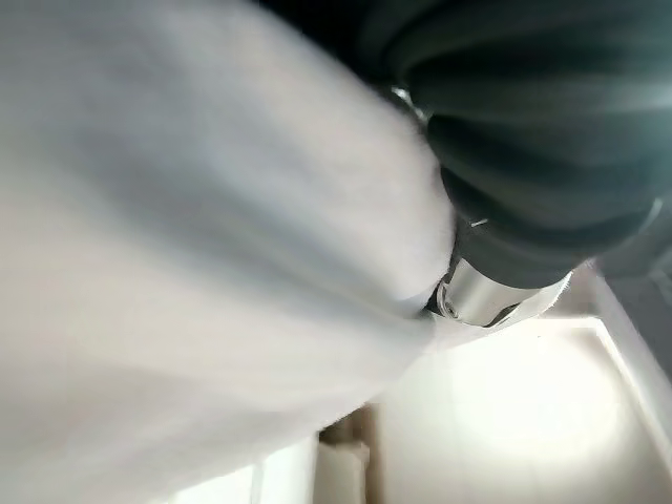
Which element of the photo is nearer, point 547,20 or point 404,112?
point 547,20

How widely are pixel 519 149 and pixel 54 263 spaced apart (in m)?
0.071

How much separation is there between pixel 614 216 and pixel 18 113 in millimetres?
74

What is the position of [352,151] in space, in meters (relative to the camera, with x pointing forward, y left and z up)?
(0.061, -0.001, 0.022)

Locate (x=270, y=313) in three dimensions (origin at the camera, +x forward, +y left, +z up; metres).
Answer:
(0.062, 0.014, -0.008)

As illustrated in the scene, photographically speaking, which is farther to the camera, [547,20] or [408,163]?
[408,163]

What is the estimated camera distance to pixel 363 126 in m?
0.062

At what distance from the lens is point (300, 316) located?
0.068 metres

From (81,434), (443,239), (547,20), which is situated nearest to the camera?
(547,20)

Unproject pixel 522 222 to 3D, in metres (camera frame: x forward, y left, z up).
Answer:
(0.063, -0.034, 0.009)

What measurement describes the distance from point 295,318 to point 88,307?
0.112ft

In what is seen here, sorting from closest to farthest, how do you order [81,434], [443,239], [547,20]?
[547,20] < [81,434] < [443,239]

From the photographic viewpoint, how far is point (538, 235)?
5.6cm

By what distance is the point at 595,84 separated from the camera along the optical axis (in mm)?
36

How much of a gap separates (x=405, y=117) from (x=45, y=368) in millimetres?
78

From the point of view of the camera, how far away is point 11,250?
0.136 ft

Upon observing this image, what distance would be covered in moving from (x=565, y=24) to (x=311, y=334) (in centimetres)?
6.3

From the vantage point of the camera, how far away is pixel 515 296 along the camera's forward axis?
6.5 cm

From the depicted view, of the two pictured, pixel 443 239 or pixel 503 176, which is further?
pixel 443 239

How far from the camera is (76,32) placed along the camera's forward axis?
1.50 inches

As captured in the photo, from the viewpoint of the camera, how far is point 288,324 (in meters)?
0.067

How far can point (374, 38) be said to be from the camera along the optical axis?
67mm
